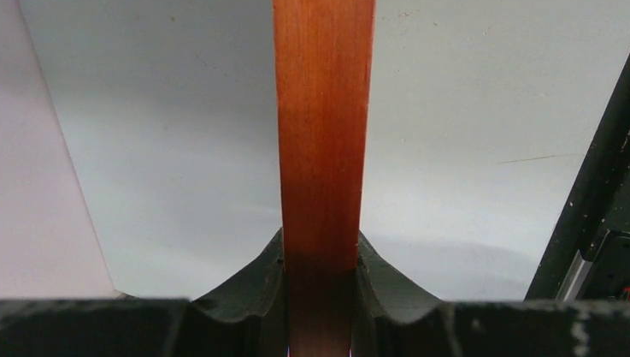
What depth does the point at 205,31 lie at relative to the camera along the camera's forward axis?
16.73 inches

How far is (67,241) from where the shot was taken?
0.64 metres

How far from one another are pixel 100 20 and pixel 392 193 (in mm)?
422

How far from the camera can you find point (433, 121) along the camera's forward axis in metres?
0.38

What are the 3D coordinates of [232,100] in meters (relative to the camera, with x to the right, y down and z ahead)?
(-0.100, -0.095, 0.454)

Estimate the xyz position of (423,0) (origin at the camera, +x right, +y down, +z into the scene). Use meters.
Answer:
(0.099, -0.162, 0.333)

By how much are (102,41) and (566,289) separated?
0.65m

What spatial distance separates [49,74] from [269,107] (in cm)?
35.4

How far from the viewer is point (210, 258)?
1.977ft

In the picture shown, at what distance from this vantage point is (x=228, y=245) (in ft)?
1.88

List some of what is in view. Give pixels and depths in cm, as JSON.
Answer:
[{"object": "rail", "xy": [324, 110], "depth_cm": 8.3}]

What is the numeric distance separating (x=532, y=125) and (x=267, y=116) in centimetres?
28.5

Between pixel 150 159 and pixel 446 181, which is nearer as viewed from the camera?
pixel 446 181

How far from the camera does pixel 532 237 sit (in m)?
0.39

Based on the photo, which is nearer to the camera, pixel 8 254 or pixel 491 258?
pixel 491 258

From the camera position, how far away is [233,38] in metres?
0.42

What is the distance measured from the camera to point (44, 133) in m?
0.57

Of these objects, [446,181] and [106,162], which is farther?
[106,162]
